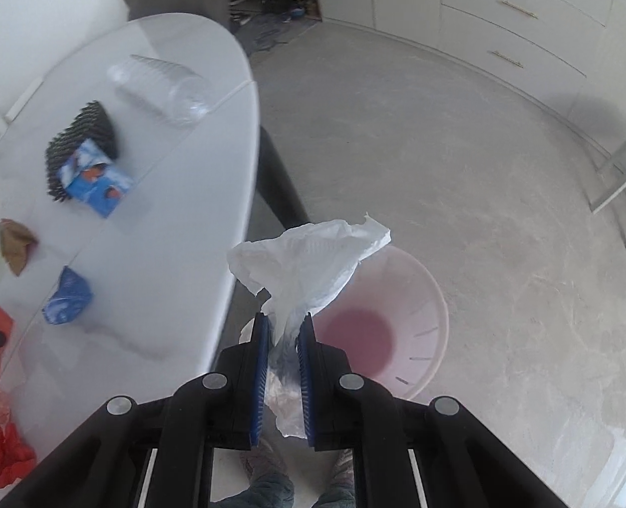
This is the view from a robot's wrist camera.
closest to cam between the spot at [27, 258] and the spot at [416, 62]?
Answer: the spot at [27, 258]
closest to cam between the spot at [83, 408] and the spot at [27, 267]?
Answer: the spot at [83, 408]
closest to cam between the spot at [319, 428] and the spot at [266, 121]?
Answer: the spot at [319, 428]
